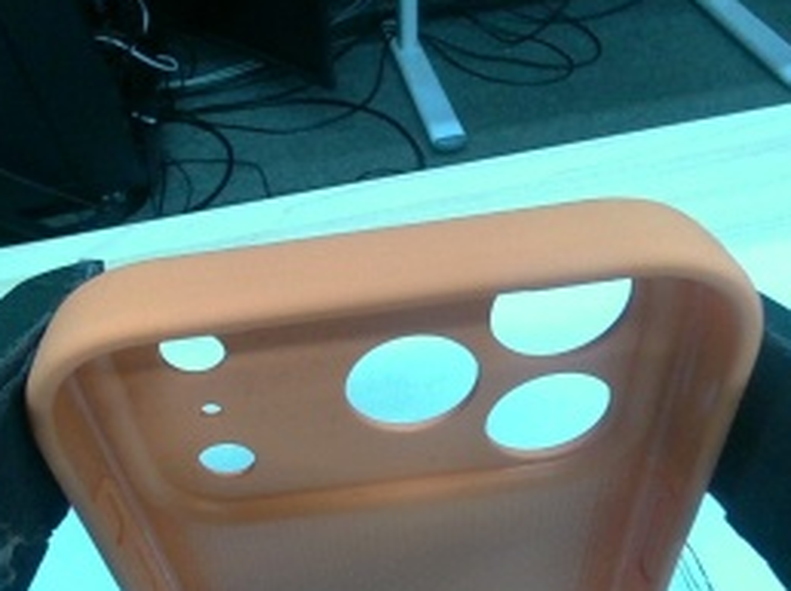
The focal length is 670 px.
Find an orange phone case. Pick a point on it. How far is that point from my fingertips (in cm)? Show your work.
Where the fingertips would meet: at (372, 301), depth: about 11.4 cm
Orange phone case: at (381, 519), depth: about 9.2 cm
Forward = object depth - fingertip depth = 9.2 - 11.4 = -2.2 cm
Right of the fingertips: about 0.0 cm
Down from the fingertips: about 2.9 cm
Total distance = sqrt(forward^2 + right^2 + down^2) = sqrt((-2.2)^2 + 0.0^2 + 2.9^2) = 3.6 cm
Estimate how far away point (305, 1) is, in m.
1.215
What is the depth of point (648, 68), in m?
1.455
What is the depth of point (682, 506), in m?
0.083
